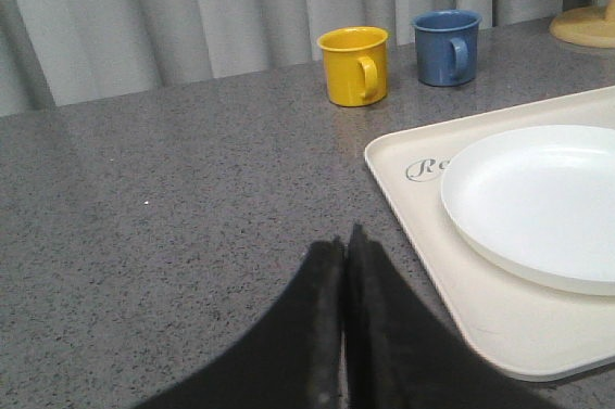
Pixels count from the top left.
Input: Determine the physical width of the yellow mug @ (343, 46). Measure in m. Answer in a sentence.
Output: It's about 0.069 metres across.
Input: What's the camera's distance to the yellow mug @ (343, 46) (m)? Tell me briefly.
Output: Around 0.611 metres.
Input: How far away from the viewer does the white plate @ (578, 208) sit (m)? Tell me briefly.
Output: Approximately 0.383 metres.
